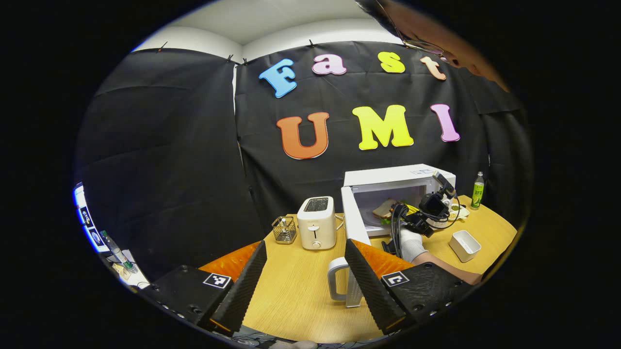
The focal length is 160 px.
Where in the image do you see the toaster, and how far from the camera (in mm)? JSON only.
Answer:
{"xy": [317, 223], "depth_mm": 481}

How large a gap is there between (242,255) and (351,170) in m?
0.830

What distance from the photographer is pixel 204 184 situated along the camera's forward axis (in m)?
0.673

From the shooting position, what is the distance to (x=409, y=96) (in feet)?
2.369

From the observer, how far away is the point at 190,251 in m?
0.537

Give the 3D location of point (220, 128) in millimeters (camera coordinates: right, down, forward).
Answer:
(-508, -319, 760)

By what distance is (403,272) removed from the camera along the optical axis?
2.59 inches

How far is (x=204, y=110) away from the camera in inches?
25.85

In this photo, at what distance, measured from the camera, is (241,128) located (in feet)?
2.912

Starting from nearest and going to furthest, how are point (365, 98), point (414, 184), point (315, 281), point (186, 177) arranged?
point (315, 281) → point (414, 184) → point (186, 177) → point (365, 98)

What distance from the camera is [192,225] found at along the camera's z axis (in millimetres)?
589

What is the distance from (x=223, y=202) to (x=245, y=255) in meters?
0.788

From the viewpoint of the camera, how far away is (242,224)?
0.853 metres

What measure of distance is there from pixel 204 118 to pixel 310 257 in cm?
92.3

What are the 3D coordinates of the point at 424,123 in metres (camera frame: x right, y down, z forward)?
(0.739, -0.381, 0.729)

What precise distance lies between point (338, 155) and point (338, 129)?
0.584 feet

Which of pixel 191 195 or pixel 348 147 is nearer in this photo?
pixel 191 195

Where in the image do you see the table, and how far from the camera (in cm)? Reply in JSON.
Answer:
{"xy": [296, 291], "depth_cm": 31.5}

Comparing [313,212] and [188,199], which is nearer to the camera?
[313,212]
